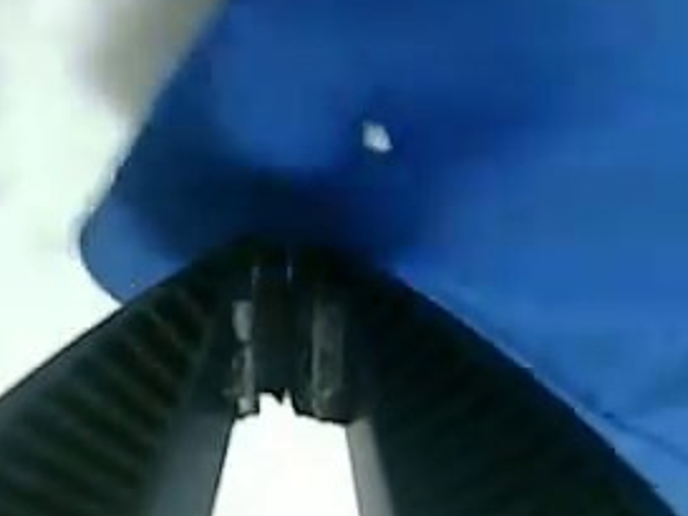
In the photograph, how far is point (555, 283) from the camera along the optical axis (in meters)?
0.127

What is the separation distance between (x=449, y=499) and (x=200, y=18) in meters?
0.064

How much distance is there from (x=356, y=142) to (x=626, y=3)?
0.033 metres

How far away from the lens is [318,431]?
0.176 metres

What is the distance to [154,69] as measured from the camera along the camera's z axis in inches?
5.36

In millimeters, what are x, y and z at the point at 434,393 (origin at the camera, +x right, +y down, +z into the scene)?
(9, 13, 109)

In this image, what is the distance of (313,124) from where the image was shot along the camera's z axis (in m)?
0.124

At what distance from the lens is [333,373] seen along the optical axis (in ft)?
0.406

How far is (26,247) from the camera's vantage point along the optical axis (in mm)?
162

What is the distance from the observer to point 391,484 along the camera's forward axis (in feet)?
0.321

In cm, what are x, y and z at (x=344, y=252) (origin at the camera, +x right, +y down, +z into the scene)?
(0.0, -0.1, 13.4)

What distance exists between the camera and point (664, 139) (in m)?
0.117

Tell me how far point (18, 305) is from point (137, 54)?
0.173 ft

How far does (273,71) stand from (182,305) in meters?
0.027

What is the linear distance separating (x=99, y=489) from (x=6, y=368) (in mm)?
90

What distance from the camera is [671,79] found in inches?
4.43

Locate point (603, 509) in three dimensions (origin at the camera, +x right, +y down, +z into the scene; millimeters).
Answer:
(21, 20, 94)
